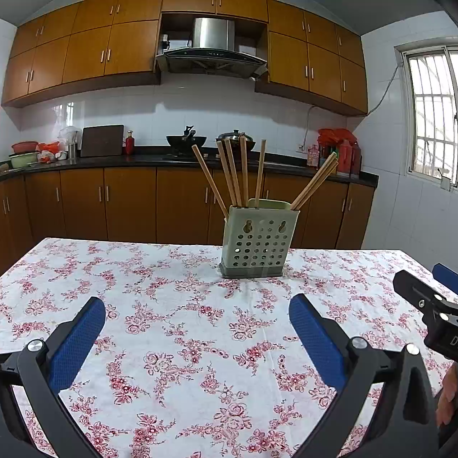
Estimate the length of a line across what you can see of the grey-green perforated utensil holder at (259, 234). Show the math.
Real size ≈ 15.6 cm
Opposite edges: (254, 277), (264, 199)
Size in pixels = √((264 − 254)² + (277 − 199)²) = 79 px
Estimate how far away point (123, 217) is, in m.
1.564
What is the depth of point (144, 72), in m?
1.358
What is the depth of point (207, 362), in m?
0.241
